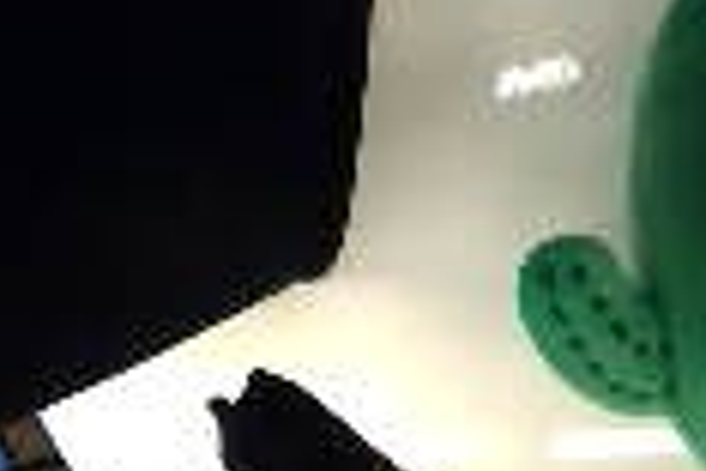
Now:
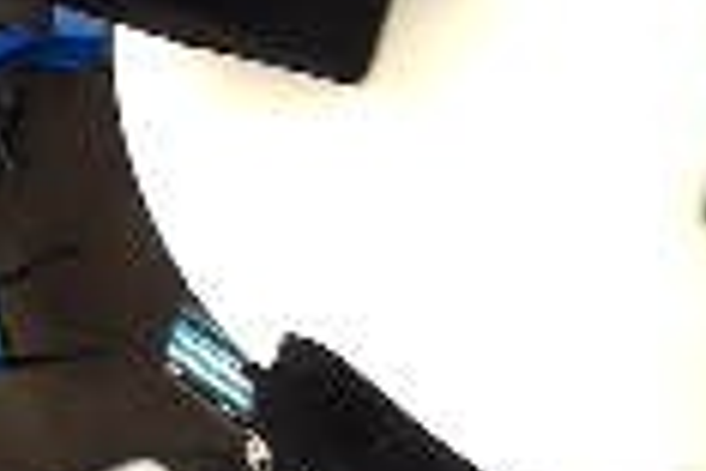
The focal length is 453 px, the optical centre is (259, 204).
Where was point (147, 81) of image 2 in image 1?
hidden
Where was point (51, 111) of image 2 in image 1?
hidden
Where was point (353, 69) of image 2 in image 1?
[295, 268]
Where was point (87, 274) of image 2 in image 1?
hidden
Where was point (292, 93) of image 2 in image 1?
hidden
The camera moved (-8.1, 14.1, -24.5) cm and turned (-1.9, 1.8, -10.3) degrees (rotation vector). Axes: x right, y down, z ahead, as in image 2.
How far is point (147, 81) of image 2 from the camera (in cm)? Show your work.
In image 1: hidden, so can't triangulate
Depth: about 59.3 cm
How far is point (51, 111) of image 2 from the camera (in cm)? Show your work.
In image 1: hidden, so can't triangulate
Depth: about 232.8 cm
